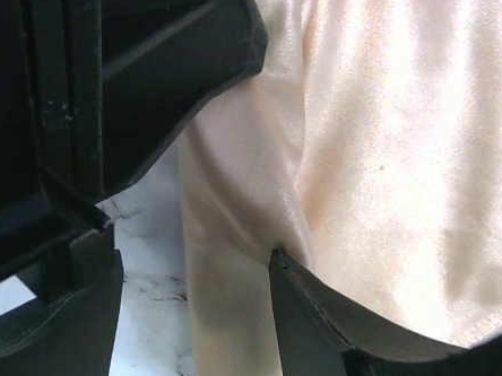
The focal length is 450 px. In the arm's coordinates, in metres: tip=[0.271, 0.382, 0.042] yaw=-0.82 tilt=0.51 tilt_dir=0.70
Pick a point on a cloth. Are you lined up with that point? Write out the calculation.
Cloth: pixel (395, 150)
Going straight down, the gripper lands at: (195, 243)
Offset right in the picture ≈ 0.073 m
Offset up in the picture ≈ 0.032 m
Picture right, in the arm's axes = (cos(yaw), sin(yaw)) = (cos(-0.82), sin(-0.82)) = (0.682, -0.731)
Picture up, in the arm's axes = (-sin(yaw), cos(yaw)) = (0.731, 0.682)
Move = offset right * picture right + offset up * picture up = 0.073 * (0.682, -0.731) + 0.032 * (0.731, 0.682) = (0.073, -0.032) m
New position = tip + move = (0.271, 0.382) + (0.073, -0.032) = (0.344, 0.350) m
Distance to move = sqrt(0.073^2 + (-0.032)^2) = 0.080 m
Lined up (within 0.02 m)? 0.080 >= 0.02, so no
